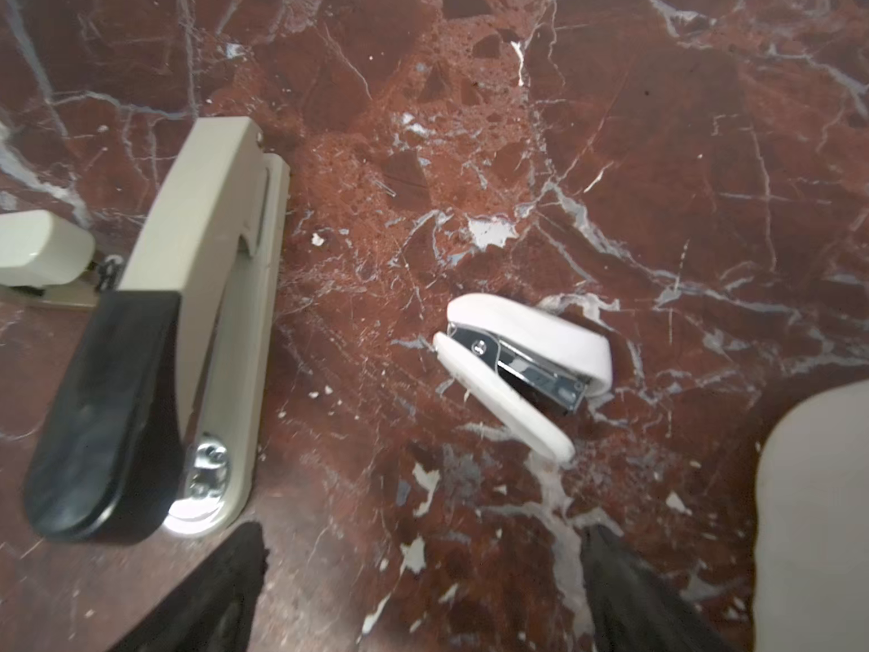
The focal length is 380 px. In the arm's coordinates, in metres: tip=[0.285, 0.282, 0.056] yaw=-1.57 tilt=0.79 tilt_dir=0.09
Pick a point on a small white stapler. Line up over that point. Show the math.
Small white stapler: pixel (522, 368)
Spot straight below the gripper: (423, 514)
Offset right in the image ≈ 0.036 m
Offset up in the image ≈ 0.046 m
Image right, in the arm's axes = (cos(yaw), sin(yaw)) = (cos(-1.57), sin(-1.57)) = (0.001, -1.000)
Image up, in the arm's axes = (-sin(yaw), cos(yaw)) = (1.000, 0.001)
Move = offset right × image right + offset up × image up = 0.036 × (0.001, -1.000) + 0.046 × (1.000, 0.001) = (0.046, -0.036) m
Goal = tip + move = (0.285, 0.282) + (0.046, -0.036) = (0.331, 0.246) m
Distance to move = √(0.046² + (-0.036)²) = 0.058 m
Lined up before the move (within 0.02 m)? 0.058 ≥ 0.02, so no
